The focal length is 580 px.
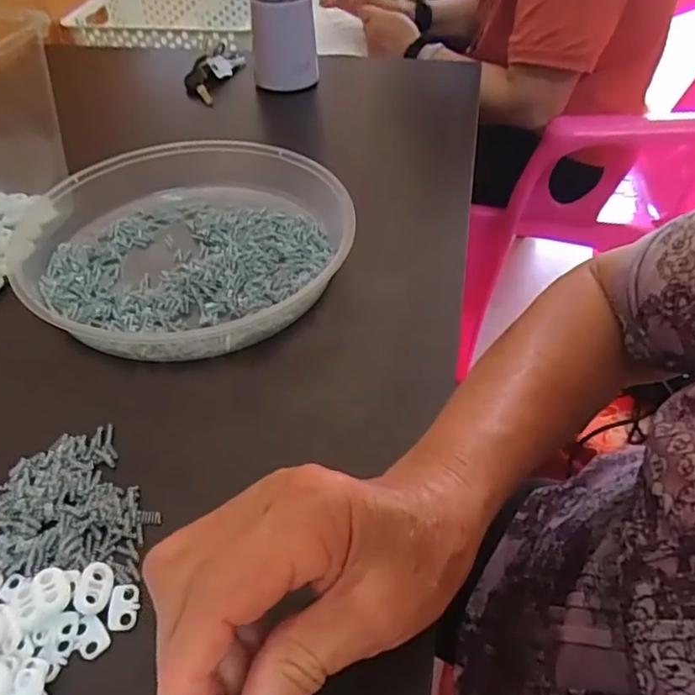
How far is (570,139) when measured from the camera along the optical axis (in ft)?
2.813

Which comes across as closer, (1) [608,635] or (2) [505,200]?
(1) [608,635]

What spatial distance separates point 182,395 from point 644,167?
104.4 cm

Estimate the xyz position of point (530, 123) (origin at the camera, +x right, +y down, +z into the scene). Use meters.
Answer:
(0.277, -0.341, 0.889)

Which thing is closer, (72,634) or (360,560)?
(360,560)

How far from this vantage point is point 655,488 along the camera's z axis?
258 mm

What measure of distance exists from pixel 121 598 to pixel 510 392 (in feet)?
0.659

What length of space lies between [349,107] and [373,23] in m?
0.302

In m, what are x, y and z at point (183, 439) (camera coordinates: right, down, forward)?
(-0.093, 0.052, 0.323)

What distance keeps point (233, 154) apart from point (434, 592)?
40.6 centimetres

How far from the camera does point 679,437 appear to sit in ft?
0.843

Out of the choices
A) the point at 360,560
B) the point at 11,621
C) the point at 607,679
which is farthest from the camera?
the point at 607,679

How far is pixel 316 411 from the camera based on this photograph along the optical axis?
0.339m

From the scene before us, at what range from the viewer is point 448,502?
0.214 m

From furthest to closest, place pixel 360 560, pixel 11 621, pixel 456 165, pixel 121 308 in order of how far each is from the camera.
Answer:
pixel 456 165, pixel 121 308, pixel 11 621, pixel 360 560

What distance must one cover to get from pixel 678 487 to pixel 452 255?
250 mm

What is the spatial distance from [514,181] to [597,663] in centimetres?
85.0

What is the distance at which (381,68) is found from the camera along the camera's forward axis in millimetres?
734

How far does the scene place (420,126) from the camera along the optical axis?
0.854m

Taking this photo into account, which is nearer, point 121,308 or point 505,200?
point 121,308

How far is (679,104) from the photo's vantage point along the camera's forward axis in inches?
47.31

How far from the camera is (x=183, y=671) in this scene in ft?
0.548

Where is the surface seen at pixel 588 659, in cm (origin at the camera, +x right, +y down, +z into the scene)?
(11.2, 14.5, 27.6)
